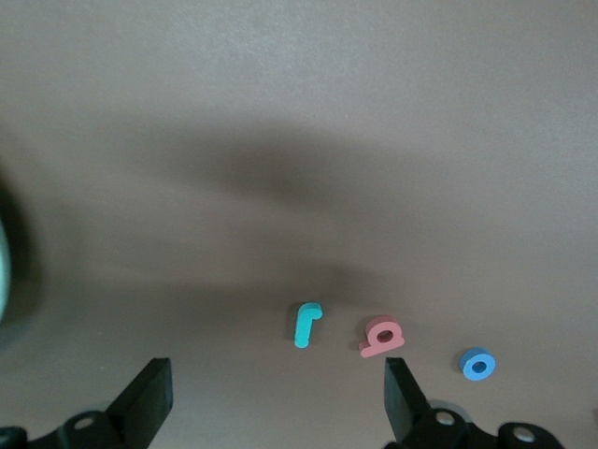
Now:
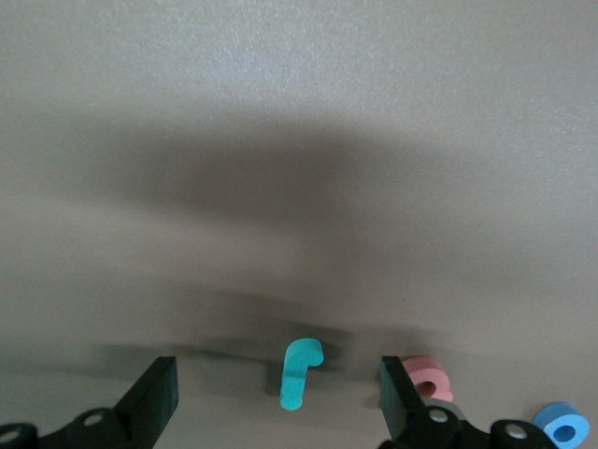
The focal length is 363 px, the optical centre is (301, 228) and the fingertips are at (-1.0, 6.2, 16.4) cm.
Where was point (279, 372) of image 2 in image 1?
[294, 324]
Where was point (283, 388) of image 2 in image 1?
[296, 334]
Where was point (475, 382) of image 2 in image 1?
[420, 332]
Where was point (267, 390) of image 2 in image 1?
[286, 336]
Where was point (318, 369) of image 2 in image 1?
[318, 320]
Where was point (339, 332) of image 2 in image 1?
[332, 295]
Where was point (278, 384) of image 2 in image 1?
[293, 332]
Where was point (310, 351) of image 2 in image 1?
[314, 310]
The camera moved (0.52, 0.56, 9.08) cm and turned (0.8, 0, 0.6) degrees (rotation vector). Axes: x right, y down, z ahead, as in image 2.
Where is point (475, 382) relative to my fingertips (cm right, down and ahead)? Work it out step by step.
Same point in image 1: (420, 332)
Lens distortion: small
Without the rotation = (420, 332) rotated by (-0.8, 0, -0.6) degrees = (422, 336)
Disparity in x = 422 - 475 = -53 px
Pixels from centre = 422 - 301 = 121 px
Depth = (focal length * move right - pixels from centre * move ahead) / disparity = (363 * 0.52 - 121 * 9.08) / (-53) = (188.76 - 1098.68) / (-53) = -909.92 / (-53) = 17.2 cm
Right of the camera = (x - centre x) * depth / focal length = (475 - 301) * 17.2 / 363 = 8.2 cm
Down from the camera = (y - centre y) * depth / focal length = (382 - 228) * 17.2 / 363 = 7.3 cm
Offset = (right, down, depth) - fingertips = (8.2, 7.3, 17.2) - (-1.0, 6.2, 16.4) = (9.2, 1.1, 0.8) cm
Is that point where the fingertips would close? no
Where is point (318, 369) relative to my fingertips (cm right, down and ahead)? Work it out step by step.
Same point in image 1: (318, 320)
Lens distortion: small
Without the rotation = (318, 320) rotated by (-0.8, 0, -0.6) degrees = (319, 325)
Disparity in y = 325 - 369 = -44 px
Pixels from centre = 325 - 228 = 97 px
Depth = (focal length * move down - pixels from centre * move ahead) / disparity = (363 * 0.56 - 97 * 9.08) / (-44) = (203.28 - 880.76) / (-44) = -677.48 / (-44) = 15.4 cm
Right of the camera = (x - centre x) * depth / focal length = (318 - 301) * 15.4 / 363 = 0.7 cm
Down from the camera = (y - centre y) * depth / focal length = (369 - 228) * 15.4 / 363 = 6.0 cm
Offset = (right, down, depth) - fingertips = (0.7, 6.0, 15.4) - (-1.0, 6.2, 16.4) = (1.7, -0.2, -1.0) cm
Is that point where the fingertips would close? yes
